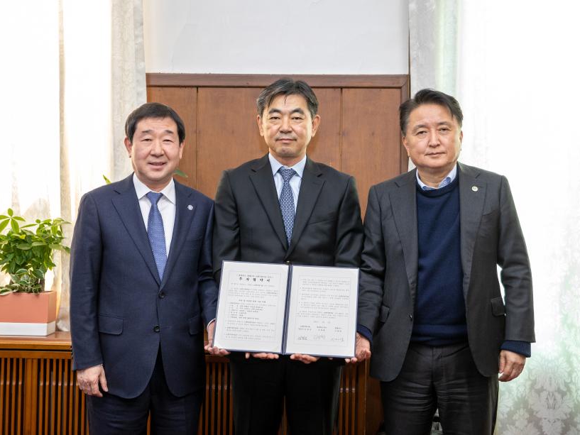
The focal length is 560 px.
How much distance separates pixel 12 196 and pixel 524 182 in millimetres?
2727

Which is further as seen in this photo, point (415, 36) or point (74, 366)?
point (415, 36)

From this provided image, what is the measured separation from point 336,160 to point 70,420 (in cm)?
194

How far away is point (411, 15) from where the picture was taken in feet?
10.1

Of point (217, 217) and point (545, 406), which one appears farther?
point (545, 406)

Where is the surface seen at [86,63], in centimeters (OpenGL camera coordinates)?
(-113, 86, -312)

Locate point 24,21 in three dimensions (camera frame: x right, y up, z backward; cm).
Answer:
(-148, 109, -314)

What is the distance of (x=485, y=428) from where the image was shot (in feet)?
6.28

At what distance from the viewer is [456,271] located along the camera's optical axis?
1.96 m

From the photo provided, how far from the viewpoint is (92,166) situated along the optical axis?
3.12 metres

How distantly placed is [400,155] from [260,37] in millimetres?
1045

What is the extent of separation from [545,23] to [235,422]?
242 centimetres

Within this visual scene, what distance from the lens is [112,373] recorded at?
6.29 feet

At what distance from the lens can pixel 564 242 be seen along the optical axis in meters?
2.75

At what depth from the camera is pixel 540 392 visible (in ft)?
8.97

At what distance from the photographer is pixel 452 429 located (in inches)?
75.5

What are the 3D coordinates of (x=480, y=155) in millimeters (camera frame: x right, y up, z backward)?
(973, 319, -2869)

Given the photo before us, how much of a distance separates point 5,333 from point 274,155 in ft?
5.68

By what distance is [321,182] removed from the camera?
2121mm

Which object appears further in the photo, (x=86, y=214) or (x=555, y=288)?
(x=555, y=288)

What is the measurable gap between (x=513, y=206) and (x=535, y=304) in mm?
995
